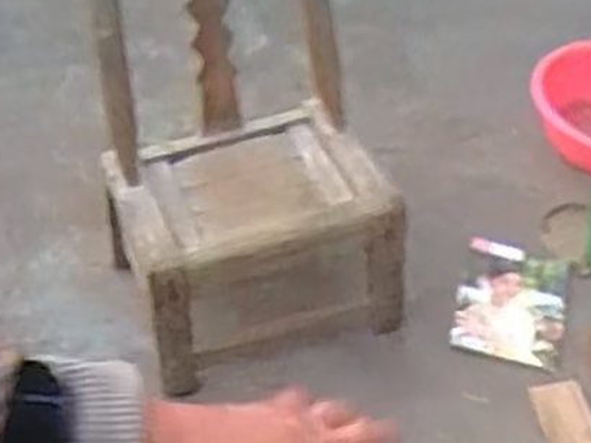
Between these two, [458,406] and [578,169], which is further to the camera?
[578,169]

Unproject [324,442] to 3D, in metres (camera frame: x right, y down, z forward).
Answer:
(0.014, 0.109, 0.480)

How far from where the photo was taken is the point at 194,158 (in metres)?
1.695

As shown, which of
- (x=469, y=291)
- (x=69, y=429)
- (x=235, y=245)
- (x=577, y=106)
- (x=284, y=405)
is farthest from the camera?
(x=577, y=106)

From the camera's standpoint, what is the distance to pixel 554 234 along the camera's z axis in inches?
81.47

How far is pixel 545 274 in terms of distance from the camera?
1.929 m

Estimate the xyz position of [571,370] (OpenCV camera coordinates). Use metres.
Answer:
(0.506, 0.274, 1.806)

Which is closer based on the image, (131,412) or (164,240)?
(131,412)

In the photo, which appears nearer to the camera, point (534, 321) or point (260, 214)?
point (260, 214)

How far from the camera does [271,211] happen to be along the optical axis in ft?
5.338

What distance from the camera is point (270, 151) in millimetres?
1736

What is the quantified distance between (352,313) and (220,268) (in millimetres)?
327

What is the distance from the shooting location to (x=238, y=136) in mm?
1756

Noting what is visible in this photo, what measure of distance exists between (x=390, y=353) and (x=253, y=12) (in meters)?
0.870

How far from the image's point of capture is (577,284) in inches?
75.36

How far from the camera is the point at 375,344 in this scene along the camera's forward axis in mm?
1858

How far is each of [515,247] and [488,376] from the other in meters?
0.339

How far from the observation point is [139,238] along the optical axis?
154.6 cm

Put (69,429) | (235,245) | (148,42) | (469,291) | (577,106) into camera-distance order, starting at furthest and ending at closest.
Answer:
(148,42) > (577,106) > (469,291) > (235,245) > (69,429)

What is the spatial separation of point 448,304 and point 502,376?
0.707 ft

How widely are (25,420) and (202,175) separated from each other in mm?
1297

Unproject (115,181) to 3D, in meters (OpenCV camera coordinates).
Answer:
(-0.309, -0.069, 1.649)

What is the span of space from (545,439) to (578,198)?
1.907 ft
